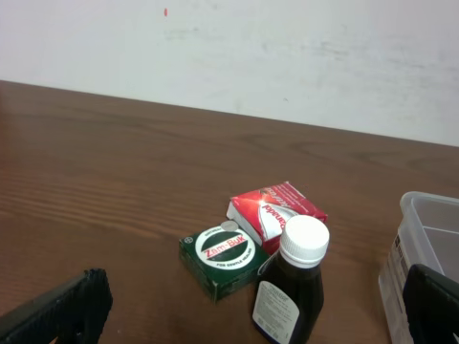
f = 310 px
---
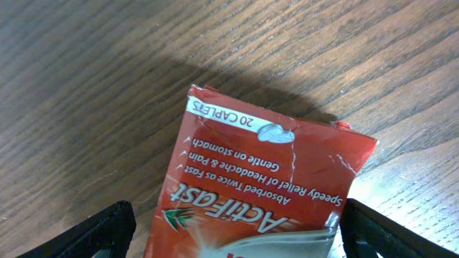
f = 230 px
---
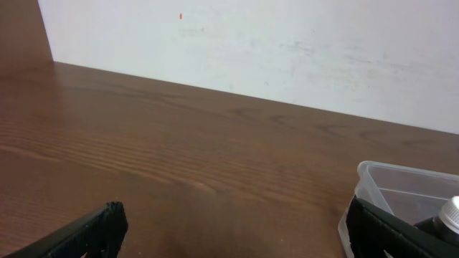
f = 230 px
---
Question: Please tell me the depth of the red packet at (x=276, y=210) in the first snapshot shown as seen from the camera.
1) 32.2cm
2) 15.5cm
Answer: 1

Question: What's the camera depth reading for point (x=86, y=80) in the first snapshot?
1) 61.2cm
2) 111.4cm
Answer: 1

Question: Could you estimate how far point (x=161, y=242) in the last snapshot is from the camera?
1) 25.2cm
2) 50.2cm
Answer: 1

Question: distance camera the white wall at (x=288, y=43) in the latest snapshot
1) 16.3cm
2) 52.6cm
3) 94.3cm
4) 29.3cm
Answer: 2

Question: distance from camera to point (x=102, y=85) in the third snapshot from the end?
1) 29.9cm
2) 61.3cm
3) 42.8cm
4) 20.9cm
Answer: 2

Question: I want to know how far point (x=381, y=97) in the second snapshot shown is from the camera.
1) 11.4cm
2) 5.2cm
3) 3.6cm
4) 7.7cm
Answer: 1

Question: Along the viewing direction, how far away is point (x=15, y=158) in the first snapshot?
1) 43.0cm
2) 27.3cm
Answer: 1

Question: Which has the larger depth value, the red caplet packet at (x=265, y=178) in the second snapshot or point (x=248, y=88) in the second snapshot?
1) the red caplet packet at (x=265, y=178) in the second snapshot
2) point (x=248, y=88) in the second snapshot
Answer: 2

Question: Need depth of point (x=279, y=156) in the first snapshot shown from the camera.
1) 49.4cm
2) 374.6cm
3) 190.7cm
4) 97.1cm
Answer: 1

